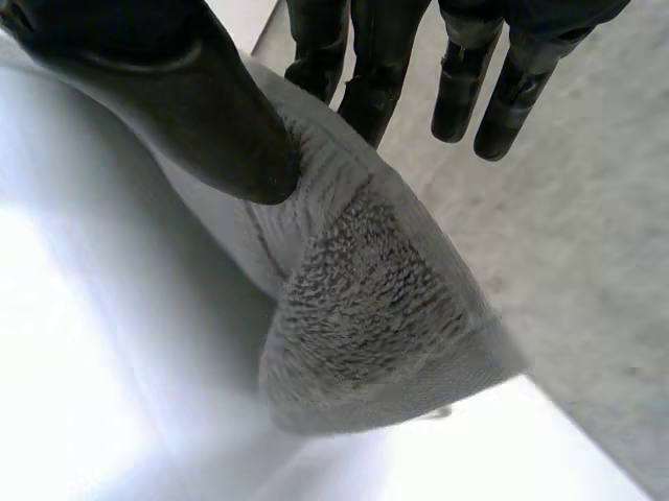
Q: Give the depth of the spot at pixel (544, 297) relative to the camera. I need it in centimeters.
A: 59.9 centimeters
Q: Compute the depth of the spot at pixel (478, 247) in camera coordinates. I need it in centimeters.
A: 65.9 centimeters
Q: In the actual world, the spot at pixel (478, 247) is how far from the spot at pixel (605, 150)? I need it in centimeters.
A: 21.8 centimeters
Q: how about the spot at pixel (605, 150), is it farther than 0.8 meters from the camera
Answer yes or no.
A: No
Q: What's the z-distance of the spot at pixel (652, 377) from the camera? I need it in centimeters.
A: 51.9 centimeters
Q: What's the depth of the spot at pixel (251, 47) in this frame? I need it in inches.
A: 39.2 inches
